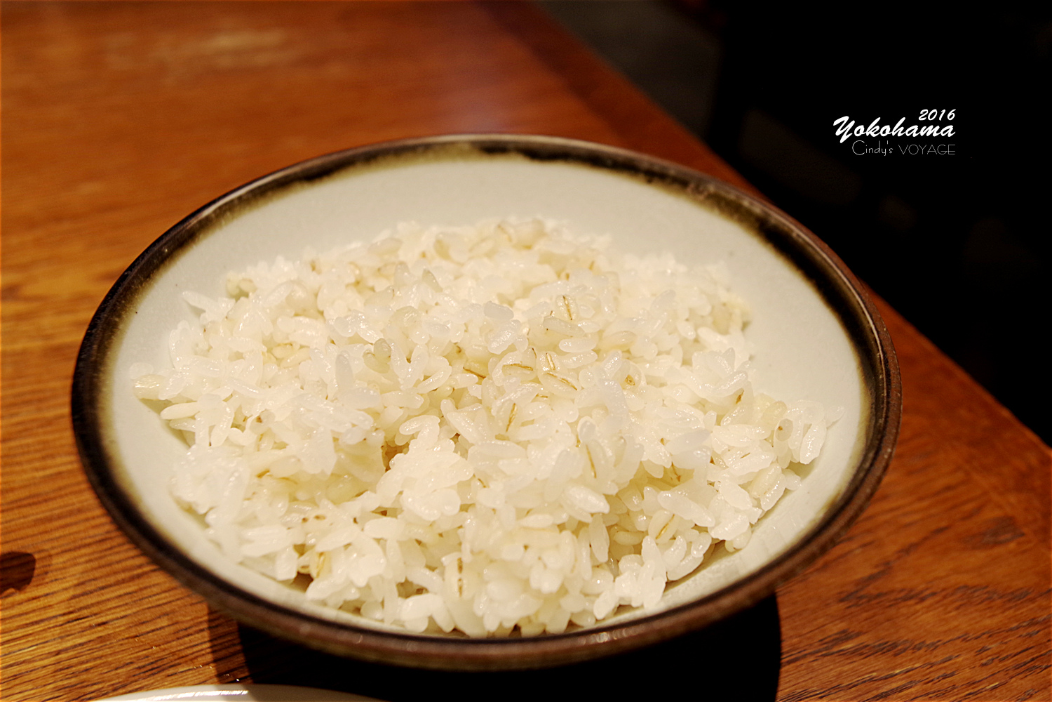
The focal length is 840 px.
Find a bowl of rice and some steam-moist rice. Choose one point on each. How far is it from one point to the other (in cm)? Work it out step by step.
Bowl of rice: at (483, 400), depth: about 13.9 cm
Steam-moist rice: at (475, 425), depth: about 13.6 cm
Gap across the image: about 0.4 cm
Depth gap = 13.9 - 13.6 = 0.3 cm
Total distance = sqrt(gap across the image^2 + depth gap^2) = sqrt(0.4^2 + 0.3^2) = 0.5 cm
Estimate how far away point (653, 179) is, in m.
0.18
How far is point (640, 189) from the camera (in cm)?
18.6
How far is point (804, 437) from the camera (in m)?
0.14
